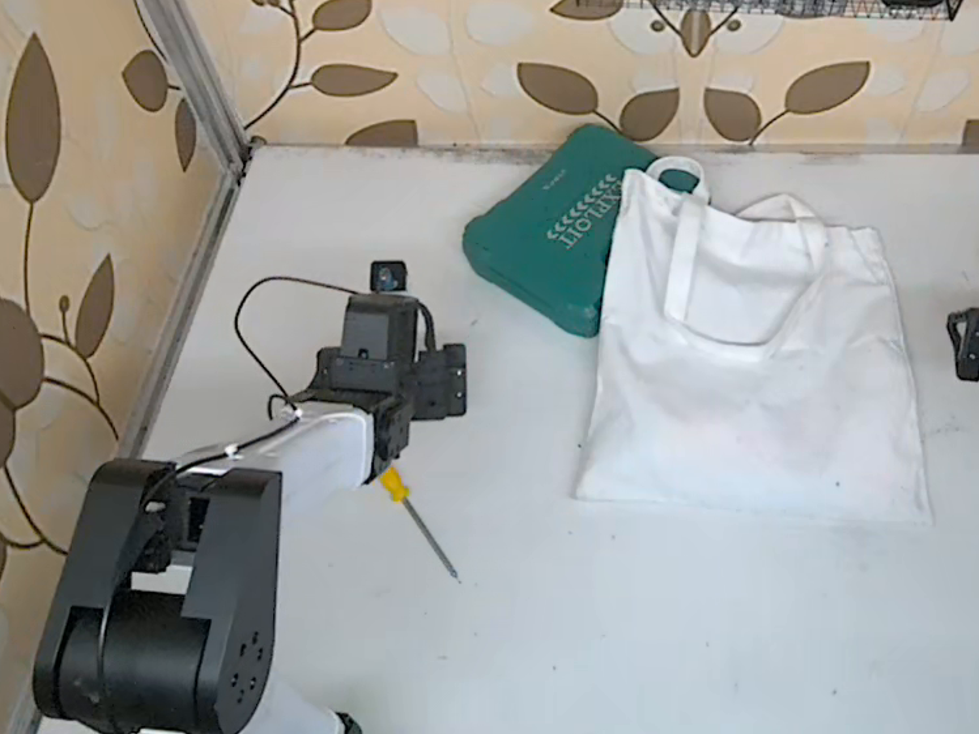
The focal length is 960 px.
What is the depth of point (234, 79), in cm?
118.5
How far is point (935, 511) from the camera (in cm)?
92.1
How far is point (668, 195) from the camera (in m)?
1.07
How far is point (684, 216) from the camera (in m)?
1.04
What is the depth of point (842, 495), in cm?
90.8
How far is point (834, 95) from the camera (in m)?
1.21
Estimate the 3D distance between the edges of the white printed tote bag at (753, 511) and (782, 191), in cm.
40.3
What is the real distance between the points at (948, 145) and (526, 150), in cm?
55.1
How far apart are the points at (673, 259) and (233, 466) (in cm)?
56.5
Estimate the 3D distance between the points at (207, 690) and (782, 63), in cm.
91.6
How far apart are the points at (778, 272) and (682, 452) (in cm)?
26.5
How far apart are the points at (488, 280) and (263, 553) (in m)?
0.61
